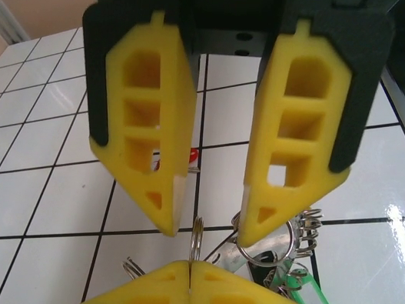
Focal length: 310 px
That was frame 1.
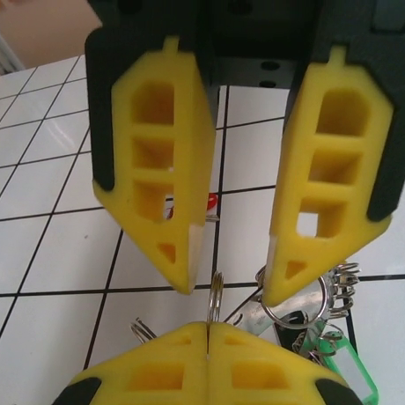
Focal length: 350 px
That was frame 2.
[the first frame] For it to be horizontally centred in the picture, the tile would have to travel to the right.
